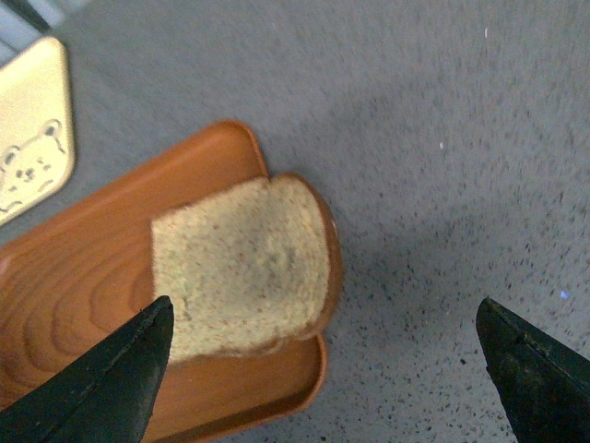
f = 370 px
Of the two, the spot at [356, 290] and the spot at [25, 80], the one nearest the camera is the spot at [356, 290].
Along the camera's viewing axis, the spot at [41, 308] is 33.2 cm out.
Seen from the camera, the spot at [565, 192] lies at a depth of 20.5 cm.
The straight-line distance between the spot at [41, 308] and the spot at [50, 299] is 1.3 cm.
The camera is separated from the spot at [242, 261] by 24.1 cm.
